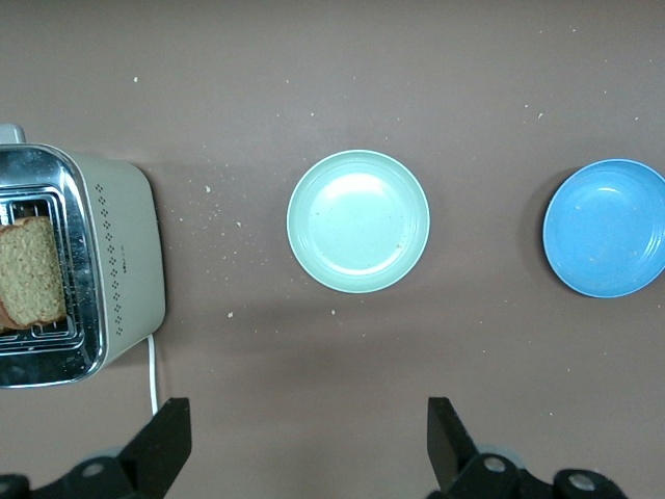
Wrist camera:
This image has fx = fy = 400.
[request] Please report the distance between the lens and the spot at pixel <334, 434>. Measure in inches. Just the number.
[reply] 24.6
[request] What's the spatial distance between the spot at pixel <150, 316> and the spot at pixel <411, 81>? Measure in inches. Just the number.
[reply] 19.0
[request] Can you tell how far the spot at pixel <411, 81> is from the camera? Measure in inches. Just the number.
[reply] 22.3
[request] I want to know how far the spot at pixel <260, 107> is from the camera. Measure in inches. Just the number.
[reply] 22.3
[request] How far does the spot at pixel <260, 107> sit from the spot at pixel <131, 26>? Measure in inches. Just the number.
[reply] 8.1
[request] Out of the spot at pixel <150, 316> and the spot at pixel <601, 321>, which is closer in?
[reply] spot at pixel <150, 316>
